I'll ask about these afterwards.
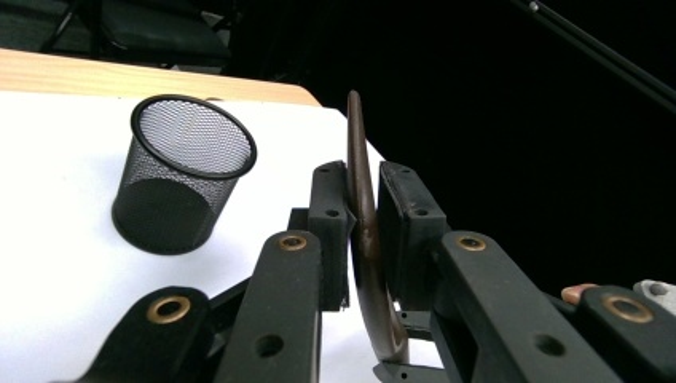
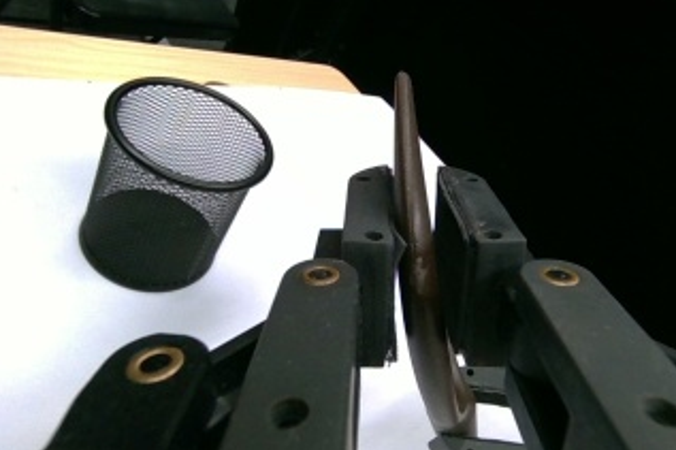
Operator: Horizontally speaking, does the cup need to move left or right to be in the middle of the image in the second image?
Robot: right
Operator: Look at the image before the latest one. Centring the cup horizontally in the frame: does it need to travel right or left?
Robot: right
